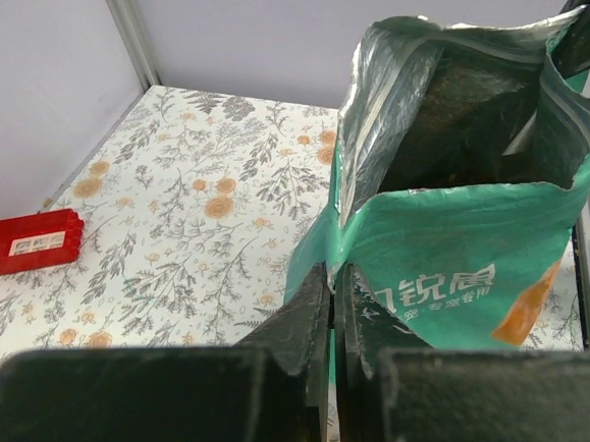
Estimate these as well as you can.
For my depth test, please say which of the spot at pixel <389, 219> and the spot at pixel <200, 234> is the farther object.
Answer:
spot at pixel <200, 234>
For my depth test, please say which of the spot at pixel <231, 209> and the spot at pixel <373, 176> is the farther object.
Answer:
spot at pixel <231, 209>
For my depth test, please say which of the spot at pixel <374, 88> and the spot at pixel <272, 262> is the farther object.
Answer:
spot at pixel <272, 262>
How far back from the lens is the spot at pixel <513, 333> in inches? Just the number.
Answer:
8.9
How far is it from the spot at pixel <272, 262> over to the spot at pixel <513, 333> in inches? Just the number.
Answer:
14.2
